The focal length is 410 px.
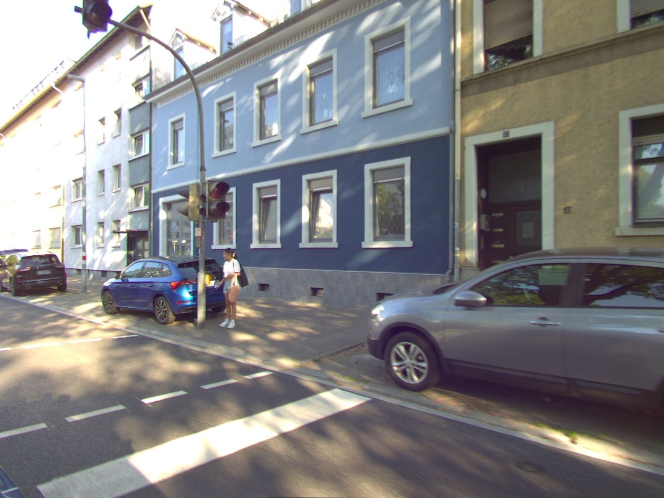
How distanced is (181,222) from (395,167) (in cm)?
1014

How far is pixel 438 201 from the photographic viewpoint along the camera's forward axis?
9.56 metres

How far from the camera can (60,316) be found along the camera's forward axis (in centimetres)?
1076

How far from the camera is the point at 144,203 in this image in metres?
19.0

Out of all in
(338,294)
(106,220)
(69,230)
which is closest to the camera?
(338,294)

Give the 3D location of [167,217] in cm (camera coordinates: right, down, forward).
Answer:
(-710, -133, 1739)

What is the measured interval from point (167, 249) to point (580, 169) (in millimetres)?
15252

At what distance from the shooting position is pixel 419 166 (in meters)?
9.85

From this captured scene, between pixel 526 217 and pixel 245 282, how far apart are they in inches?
244

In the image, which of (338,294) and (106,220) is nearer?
(338,294)

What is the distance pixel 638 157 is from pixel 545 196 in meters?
1.49

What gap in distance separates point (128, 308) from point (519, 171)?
971cm

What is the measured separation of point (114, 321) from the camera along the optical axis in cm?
984

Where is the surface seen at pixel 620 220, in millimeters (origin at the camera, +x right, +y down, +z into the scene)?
(4947, -486, 7476)

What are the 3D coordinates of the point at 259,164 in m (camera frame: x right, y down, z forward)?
(-2.39, -2.69, 13.44)

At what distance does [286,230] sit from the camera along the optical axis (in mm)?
12580

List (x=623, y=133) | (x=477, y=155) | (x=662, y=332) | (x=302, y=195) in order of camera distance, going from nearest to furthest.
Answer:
(x=662, y=332) < (x=623, y=133) < (x=477, y=155) < (x=302, y=195)

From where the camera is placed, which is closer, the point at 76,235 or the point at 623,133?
the point at 623,133

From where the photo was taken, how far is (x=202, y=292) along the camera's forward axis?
27.2 ft

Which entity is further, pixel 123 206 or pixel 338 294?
pixel 123 206

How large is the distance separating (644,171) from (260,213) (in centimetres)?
988

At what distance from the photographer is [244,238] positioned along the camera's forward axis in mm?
13889

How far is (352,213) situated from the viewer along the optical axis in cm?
1103
